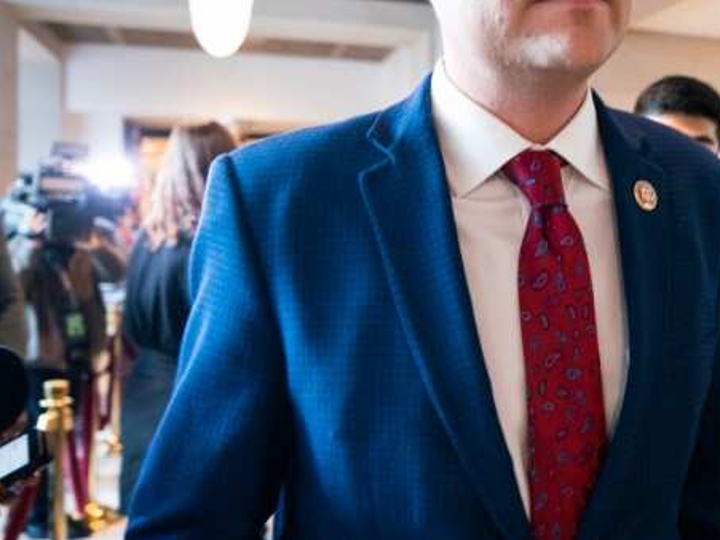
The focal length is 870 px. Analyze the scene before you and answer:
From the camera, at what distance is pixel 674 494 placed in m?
1.07

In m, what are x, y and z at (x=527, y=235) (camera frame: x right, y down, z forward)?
(0.21, -0.04, 1.05)

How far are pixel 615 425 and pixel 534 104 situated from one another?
0.40m

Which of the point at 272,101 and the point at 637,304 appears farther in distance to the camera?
the point at 272,101

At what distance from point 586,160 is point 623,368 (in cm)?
27

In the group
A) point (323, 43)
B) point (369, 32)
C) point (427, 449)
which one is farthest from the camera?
point (323, 43)

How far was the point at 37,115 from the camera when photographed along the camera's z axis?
11589mm

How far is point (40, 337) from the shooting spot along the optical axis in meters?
4.49

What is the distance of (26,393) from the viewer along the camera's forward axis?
1.25 meters

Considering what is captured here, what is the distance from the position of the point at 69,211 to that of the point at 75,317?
52 centimetres

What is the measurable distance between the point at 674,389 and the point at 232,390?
524 mm

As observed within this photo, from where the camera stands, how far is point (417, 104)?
1106 mm

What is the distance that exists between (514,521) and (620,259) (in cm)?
36

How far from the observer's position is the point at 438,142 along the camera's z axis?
42.6 inches

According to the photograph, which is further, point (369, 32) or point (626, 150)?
point (369, 32)

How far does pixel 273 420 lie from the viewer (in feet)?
3.44

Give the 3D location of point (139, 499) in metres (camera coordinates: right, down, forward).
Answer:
(-0.24, 0.26, 1.06)

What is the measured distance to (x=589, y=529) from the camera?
3.16 ft

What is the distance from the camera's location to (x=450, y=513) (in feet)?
3.15

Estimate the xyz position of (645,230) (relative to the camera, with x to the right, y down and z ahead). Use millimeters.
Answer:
(369, -50, 1078)

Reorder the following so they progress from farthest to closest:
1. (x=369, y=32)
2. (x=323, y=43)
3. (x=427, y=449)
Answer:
1. (x=323, y=43)
2. (x=369, y=32)
3. (x=427, y=449)

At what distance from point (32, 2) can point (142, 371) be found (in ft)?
18.3

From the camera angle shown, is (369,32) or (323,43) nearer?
(369,32)
